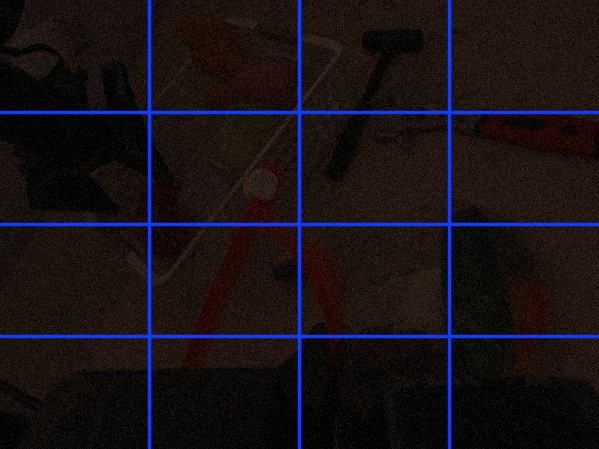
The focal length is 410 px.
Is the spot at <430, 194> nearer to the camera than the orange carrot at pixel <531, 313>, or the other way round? orange carrot at pixel <531, 313>
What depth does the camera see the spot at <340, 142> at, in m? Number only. 0.444
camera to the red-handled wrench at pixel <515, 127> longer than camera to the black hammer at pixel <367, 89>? No.
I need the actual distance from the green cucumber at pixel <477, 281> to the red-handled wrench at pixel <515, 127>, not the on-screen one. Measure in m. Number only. 0.180
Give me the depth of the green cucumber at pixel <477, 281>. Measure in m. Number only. 0.250
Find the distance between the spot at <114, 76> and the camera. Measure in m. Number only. 0.390
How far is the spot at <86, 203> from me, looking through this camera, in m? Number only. 0.425
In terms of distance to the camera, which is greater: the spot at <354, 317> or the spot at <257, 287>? spot at <257, 287>
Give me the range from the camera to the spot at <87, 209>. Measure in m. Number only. 0.427
